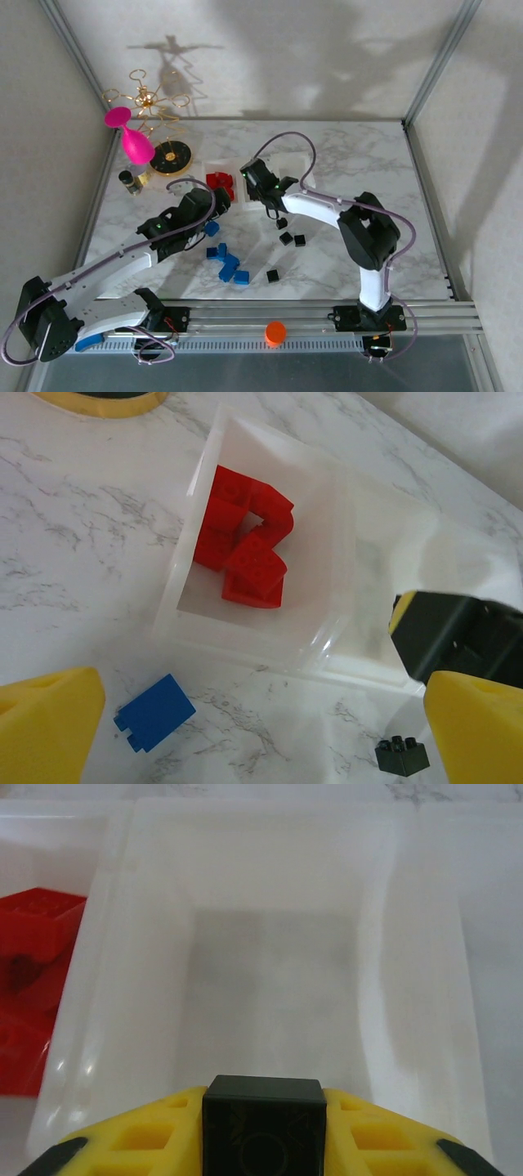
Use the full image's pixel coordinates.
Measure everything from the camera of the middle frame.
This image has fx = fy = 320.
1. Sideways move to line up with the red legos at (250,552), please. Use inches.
0.5 in to the left.
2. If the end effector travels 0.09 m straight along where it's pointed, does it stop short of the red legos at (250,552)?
Yep.
